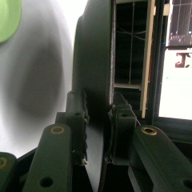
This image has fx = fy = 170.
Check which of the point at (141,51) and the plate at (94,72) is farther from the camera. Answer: the point at (141,51)
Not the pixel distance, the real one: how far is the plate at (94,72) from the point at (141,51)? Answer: around 181.7 cm
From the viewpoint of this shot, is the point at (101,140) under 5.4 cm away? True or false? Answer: false
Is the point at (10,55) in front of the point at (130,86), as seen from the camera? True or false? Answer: true
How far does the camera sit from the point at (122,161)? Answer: around 8.5 cm
